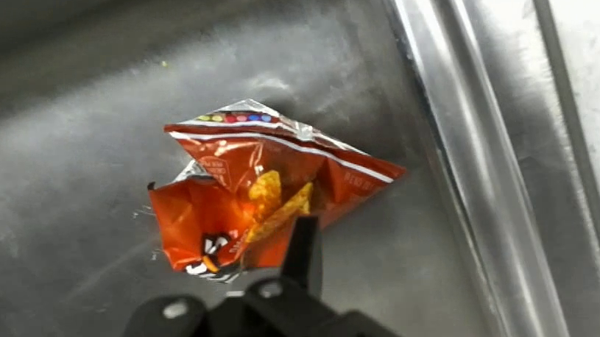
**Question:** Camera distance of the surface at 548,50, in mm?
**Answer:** around 185 mm

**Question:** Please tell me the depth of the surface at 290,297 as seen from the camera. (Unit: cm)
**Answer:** around 10.9 cm

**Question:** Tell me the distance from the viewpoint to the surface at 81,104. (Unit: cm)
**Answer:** around 36.0 cm

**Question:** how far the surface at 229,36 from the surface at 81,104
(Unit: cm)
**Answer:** around 10.7 cm

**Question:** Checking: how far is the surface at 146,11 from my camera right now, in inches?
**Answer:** around 13.0 in

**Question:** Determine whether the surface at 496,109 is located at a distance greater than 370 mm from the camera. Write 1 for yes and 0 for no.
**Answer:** 0

